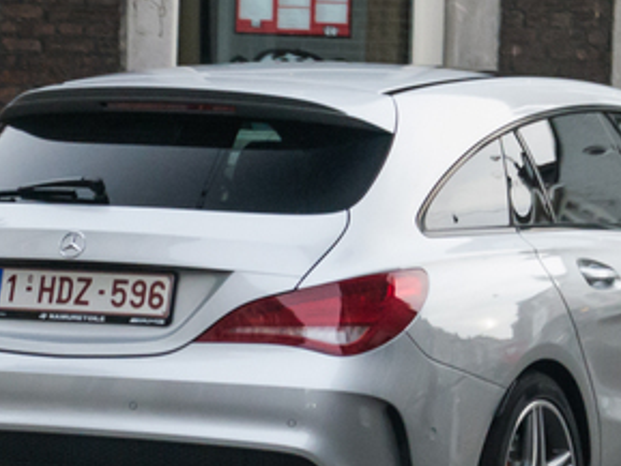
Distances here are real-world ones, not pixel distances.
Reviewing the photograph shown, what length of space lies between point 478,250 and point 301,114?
1.94 feet

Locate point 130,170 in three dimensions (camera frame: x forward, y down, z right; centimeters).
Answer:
(946, -16, -48)

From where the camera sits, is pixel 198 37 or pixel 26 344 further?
pixel 198 37

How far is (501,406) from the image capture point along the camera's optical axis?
367 inches

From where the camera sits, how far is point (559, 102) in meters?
10.9

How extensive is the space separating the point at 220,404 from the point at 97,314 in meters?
0.47

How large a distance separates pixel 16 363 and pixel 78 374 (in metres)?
0.21

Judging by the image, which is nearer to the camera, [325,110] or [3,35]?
[325,110]

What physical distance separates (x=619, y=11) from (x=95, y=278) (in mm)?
15712

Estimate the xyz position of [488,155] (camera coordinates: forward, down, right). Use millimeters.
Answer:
(10016, -217, 500)

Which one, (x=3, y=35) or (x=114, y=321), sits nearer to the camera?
(x=114, y=321)

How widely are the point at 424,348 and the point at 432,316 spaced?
0.35 feet

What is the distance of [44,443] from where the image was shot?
895 cm

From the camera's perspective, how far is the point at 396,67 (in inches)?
436

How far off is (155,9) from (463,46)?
2.10 m

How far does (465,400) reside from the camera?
9.10 metres

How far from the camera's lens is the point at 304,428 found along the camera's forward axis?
342 inches

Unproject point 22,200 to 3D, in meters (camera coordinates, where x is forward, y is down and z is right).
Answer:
(9.48, -0.08, -0.76)

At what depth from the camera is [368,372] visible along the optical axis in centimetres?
876

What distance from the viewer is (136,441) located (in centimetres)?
882

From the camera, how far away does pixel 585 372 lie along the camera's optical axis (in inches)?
395
